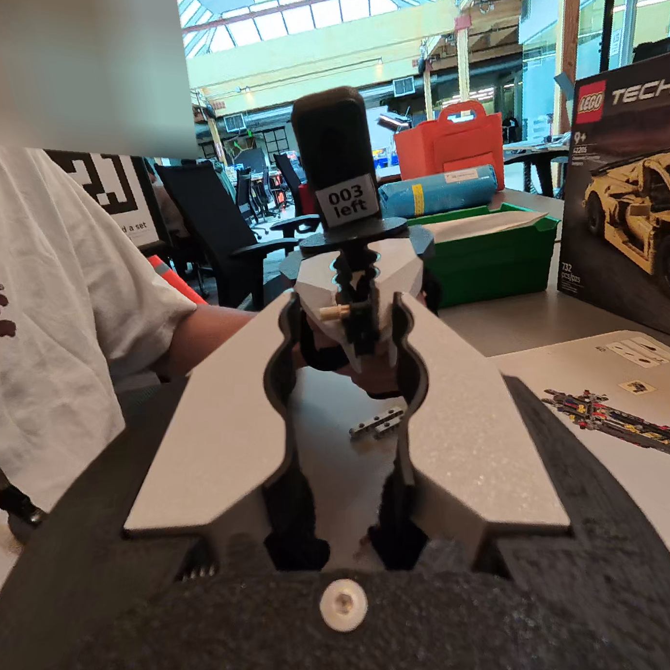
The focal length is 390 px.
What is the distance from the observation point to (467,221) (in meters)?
0.53

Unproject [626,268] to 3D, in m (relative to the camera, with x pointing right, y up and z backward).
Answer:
(0.333, 0.075, -0.429)

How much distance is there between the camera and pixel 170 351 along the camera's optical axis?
0.46m

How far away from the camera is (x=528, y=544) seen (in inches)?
2.32

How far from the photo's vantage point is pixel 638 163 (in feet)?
1.28

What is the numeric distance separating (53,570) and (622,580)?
8.2cm

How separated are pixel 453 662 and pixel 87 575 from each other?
2.02 inches

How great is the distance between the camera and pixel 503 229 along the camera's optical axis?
0.53m

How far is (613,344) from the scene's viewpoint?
402mm

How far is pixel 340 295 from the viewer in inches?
6.34

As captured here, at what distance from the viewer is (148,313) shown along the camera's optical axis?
0.44 meters

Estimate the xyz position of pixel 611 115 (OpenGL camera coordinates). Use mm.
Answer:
(299, 236, -409)

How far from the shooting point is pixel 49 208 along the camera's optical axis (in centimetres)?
35.5

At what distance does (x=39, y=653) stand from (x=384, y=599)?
4.4 centimetres

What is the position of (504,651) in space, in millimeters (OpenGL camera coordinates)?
(20, -37, -44)
